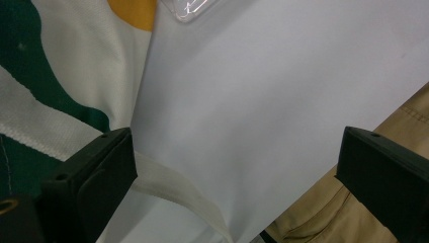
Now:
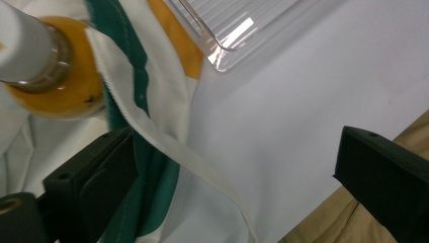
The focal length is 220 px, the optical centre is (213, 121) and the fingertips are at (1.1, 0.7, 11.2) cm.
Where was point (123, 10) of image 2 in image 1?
out of view
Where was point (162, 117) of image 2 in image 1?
[89, 84]
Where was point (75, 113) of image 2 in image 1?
out of view
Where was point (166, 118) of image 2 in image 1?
[96, 85]
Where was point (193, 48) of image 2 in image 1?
out of view
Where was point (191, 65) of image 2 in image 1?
[139, 11]
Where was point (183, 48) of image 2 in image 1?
out of view
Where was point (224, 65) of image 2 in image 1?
[186, 11]
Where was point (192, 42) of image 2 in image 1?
out of view
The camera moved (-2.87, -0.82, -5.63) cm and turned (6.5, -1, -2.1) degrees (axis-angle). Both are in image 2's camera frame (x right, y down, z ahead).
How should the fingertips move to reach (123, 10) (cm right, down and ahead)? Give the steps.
Match in image 1: out of view, so can't triangulate
Depth by eye ≈ 14.5 cm
Right of the camera = (x - centre x) × depth / focal length = (123 - 213) × 14.5 / 220 = -5.9 cm
Down from the camera = (y - centre y) × depth / focal length = (10 - 121) × 14.5 / 220 = -7.3 cm
Offset = (right, down, depth) - fingertips = (-5.9, -7.3, 14.5) - (1.1, 0.7, 11.2) = (-7.0, -8.0, 3.3) cm
Would the fingertips close on that exact spot? no
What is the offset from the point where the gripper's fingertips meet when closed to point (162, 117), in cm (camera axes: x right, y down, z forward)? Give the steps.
Match in image 1: (89, 84)
Lens distortion: small
Without the rotation = (89, 84) rotated by (-6.5, 1, 2.1) degrees = (97, 105)
Shift in x = 97 - 162 = -65 px
Pixels from centre = 97 - 213 = -116 px
Depth = (focal length × move right - pixels from centre × move ahead) / shift = (220 × (-2.87) - (-116) × (-5.63)) / (-65) = (-631.4 - 653.08) / (-65) = -1284.48 / (-65) = 19.8 cm
Right of the camera = (x - centre x) × depth / focal length = (162 - 213) × 19.8 / 220 = -4.6 cm
Down from the camera = (y - centre y) × depth / focal length = (117 - 121) × 19.8 / 220 = -0.4 cm
Offset = (right, down, depth) - fingertips = (-4.6, -0.4, 19.8) - (1.1, 0.7, 11.2) = (-5.7, -1.1, 8.6) cm
Would the fingertips close on that exact spot? no
